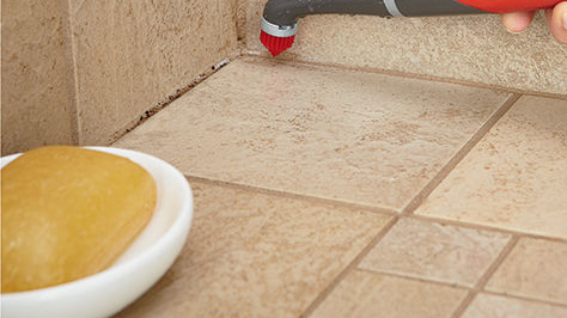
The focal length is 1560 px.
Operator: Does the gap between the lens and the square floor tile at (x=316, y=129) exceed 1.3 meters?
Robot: No
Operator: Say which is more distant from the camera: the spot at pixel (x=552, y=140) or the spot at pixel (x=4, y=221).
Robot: The spot at pixel (x=552, y=140)
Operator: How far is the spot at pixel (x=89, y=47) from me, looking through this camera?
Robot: 0.766 meters
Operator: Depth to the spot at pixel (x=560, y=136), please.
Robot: 0.786 meters
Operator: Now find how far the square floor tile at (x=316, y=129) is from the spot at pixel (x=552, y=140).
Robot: 0.120 meters
